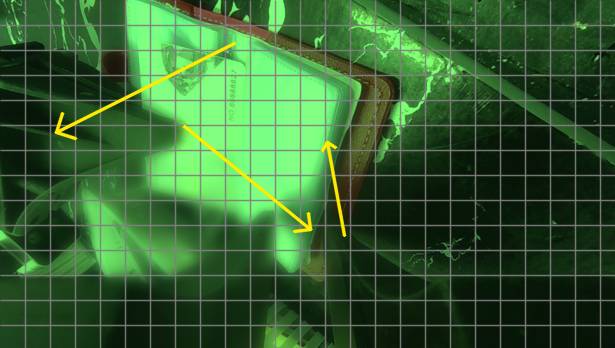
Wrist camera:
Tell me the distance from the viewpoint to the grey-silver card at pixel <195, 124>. Approximately 16.5 cm
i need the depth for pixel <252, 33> Approximately 13.9 cm
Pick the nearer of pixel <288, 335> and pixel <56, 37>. Pixel <288, 335>
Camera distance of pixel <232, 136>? Approximately 16.2 cm
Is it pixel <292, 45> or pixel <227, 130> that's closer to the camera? Pixel <292, 45>
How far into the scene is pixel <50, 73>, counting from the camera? Approximately 16.5 cm
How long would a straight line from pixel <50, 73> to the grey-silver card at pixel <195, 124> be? Approximately 8.0 cm
